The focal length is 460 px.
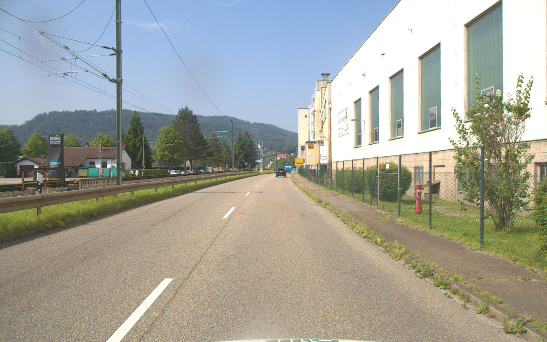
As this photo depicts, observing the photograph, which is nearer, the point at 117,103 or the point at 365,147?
the point at 117,103

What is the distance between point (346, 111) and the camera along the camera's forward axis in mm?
44933

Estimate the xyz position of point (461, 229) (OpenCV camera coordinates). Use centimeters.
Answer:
(423, 134, 1059)

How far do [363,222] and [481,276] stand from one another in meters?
5.69

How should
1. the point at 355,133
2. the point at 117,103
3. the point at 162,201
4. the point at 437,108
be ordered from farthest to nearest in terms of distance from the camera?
the point at 355,133 > the point at 117,103 > the point at 437,108 > the point at 162,201

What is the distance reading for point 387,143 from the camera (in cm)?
3119

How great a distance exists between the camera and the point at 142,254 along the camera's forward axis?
26.4 feet

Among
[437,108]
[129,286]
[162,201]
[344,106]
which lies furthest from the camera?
[344,106]

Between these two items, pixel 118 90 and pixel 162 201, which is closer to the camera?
pixel 162 201

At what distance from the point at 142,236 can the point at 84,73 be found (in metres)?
20.1

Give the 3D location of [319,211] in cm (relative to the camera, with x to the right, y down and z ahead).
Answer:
(151, 151, 1674)

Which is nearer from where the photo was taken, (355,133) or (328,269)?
(328,269)

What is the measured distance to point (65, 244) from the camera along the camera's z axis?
9.03 m

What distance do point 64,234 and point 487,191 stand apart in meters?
9.59

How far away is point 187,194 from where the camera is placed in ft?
84.8

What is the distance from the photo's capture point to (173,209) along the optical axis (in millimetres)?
17025

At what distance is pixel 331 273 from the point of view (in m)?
6.97

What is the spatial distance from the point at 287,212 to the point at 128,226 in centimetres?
609

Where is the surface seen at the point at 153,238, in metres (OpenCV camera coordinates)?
(-2.70, 1.45, 9.96)

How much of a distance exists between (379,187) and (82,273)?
12.2 meters

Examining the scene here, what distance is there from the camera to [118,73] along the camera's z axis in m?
26.5

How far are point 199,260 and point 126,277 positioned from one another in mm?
1530

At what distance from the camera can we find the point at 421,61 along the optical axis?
25.3 meters
